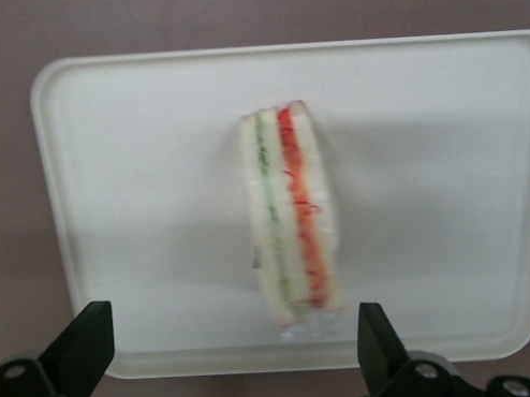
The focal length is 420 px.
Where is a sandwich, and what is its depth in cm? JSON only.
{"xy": [289, 215], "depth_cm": 24.1}
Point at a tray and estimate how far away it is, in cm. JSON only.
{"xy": [439, 126], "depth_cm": 30.7}
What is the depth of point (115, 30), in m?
0.29
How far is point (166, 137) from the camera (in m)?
0.31
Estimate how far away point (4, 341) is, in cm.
36.0
